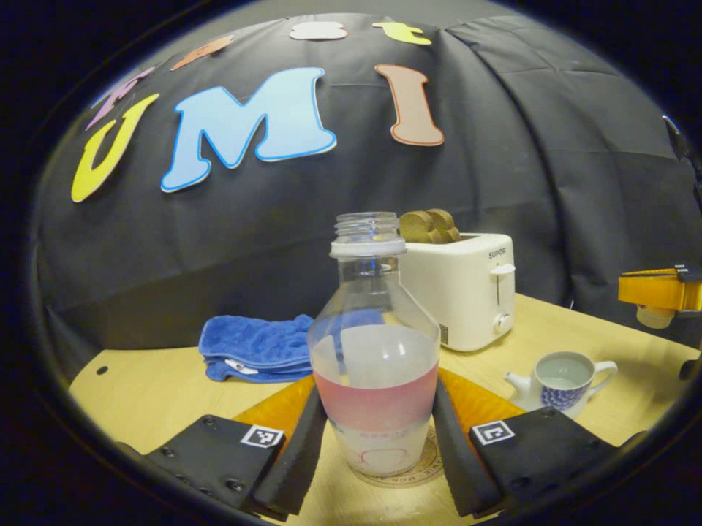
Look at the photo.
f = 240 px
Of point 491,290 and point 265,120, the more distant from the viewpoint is point 265,120.
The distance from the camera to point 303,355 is 0.320 m.
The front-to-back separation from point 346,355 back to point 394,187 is 0.345 m.
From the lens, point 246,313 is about 0.420 m away.
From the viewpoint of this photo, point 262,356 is 0.326 m away.
